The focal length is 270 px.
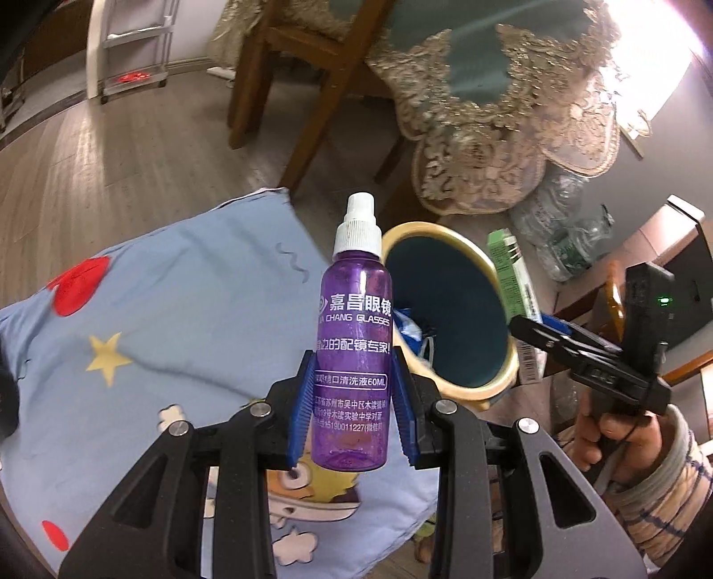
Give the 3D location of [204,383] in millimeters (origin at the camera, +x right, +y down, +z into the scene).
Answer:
(-131, 81, 207)

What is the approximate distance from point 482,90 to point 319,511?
1.643ft

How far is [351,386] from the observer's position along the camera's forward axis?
0.097 metres

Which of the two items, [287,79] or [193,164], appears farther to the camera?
[287,79]

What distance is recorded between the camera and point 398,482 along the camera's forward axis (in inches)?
8.71

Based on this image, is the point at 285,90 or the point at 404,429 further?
the point at 285,90

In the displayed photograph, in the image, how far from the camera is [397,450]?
9.44 inches

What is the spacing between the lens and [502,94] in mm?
236

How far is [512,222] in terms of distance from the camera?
47.40 inches

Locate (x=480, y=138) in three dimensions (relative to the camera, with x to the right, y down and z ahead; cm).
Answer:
(16.4, -19.9, 28.8)

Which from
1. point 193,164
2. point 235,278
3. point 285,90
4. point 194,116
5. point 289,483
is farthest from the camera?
point 285,90

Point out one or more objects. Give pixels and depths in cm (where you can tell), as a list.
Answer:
- wooden chair (303, 45)
- bin (473, 388)
- purple spray bottle (354, 339): 10.0 cm
- lace-edged cloth (513, 112)
- blue patterned cloth (170, 312): 21.9 cm
- box (513, 276): 18.8 cm

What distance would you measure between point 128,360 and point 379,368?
9.03 inches

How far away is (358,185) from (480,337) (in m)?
0.608

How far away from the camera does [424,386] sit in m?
0.090

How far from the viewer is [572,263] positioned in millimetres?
1040

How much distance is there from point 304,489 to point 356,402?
16.7cm

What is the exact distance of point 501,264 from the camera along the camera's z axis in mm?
192
